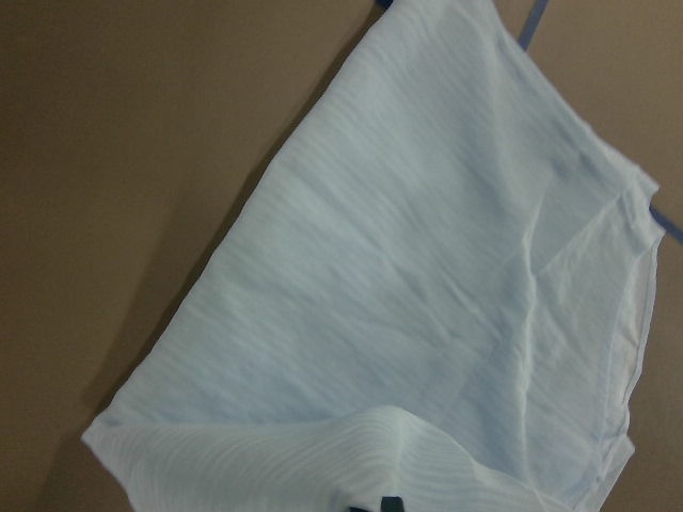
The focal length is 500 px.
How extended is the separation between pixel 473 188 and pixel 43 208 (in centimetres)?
26.4

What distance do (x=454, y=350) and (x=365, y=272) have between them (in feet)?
0.293

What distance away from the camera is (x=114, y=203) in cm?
27.0

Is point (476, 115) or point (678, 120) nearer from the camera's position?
point (476, 115)

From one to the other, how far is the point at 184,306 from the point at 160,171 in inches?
3.04

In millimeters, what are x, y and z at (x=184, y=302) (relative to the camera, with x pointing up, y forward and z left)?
(-25, 284, 90)

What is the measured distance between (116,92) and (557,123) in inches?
11.69

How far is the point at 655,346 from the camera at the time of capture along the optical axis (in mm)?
420

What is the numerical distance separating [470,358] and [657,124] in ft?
0.824

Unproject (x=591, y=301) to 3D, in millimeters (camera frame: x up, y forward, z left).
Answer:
(-33, 392, -197)

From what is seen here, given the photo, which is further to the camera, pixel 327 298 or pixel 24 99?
pixel 327 298

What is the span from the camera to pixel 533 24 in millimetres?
355

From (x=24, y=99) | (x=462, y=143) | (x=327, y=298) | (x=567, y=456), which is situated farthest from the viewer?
(x=567, y=456)

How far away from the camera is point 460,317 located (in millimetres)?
349

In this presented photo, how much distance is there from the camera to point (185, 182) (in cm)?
28.1

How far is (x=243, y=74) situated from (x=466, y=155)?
157mm

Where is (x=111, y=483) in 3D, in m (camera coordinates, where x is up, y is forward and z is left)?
(-0.127, 0.279, 0.130)

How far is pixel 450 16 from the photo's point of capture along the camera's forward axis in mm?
330

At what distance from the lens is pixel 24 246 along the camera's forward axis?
0.257 m

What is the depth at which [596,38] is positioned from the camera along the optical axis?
376 mm

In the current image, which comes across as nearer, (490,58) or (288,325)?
(288,325)

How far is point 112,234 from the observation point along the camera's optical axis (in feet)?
0.887

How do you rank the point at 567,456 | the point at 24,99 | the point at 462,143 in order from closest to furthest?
the point at 24,99
the point at 462,143
the point at 567,456
